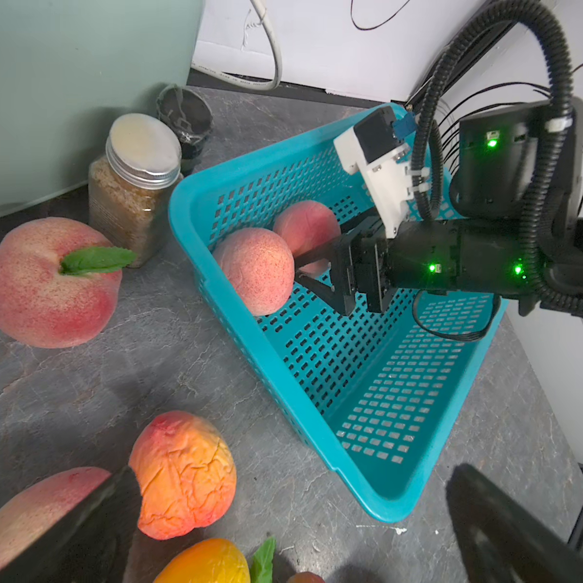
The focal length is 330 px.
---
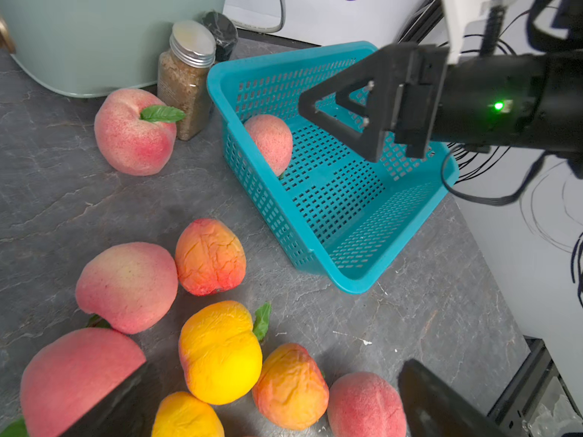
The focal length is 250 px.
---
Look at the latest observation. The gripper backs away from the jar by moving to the right.
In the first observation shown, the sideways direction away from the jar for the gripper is right.
